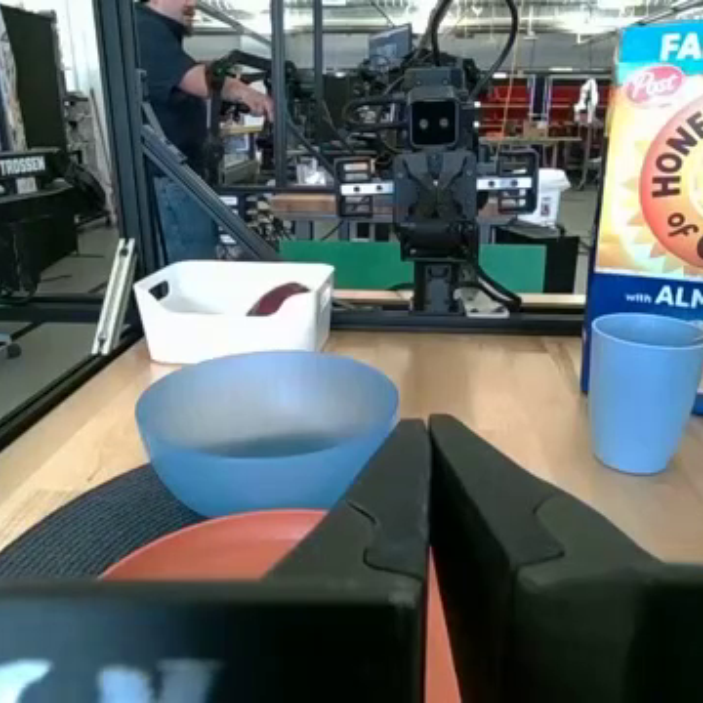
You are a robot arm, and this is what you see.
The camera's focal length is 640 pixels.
Which way should the end effector shift to line up with the light blue plastic cup @ [651, 352], left or right?
right
Along the approach vector, what's the offset from the TCP to the light blue plastic cup @ [651, 352]? Give it in cm. Leave out the unit.
28.6
